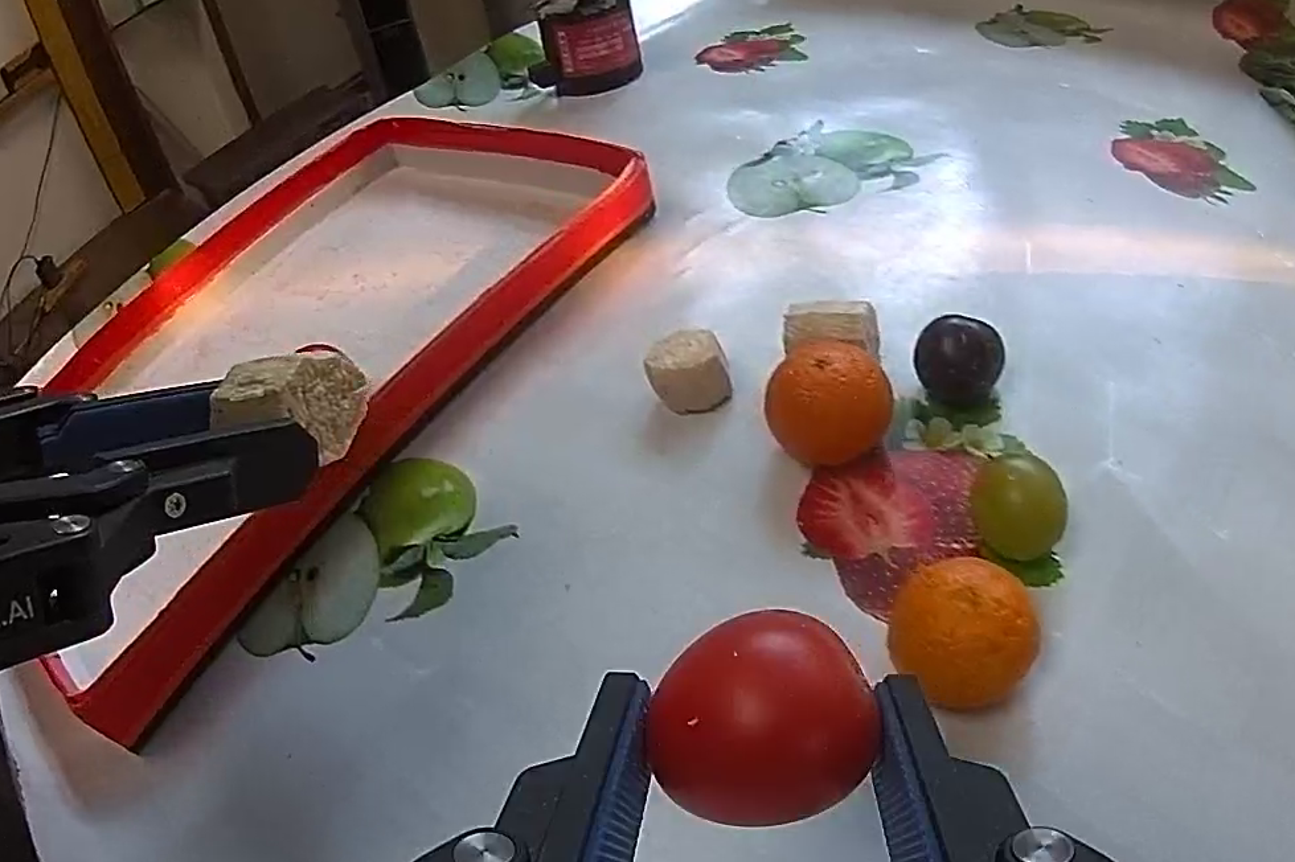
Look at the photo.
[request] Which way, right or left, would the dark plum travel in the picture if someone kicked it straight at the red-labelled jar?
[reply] left
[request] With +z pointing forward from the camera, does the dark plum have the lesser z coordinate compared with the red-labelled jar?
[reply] yes
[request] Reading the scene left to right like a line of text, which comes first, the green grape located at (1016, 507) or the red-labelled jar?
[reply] the red-labelled jar
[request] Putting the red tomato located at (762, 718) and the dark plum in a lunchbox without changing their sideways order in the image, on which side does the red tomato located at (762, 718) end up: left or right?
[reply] left
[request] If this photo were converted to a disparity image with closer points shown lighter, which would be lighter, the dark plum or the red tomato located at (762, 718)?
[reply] the red tomato
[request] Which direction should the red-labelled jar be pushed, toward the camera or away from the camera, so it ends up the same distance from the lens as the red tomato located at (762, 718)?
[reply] toward the camera
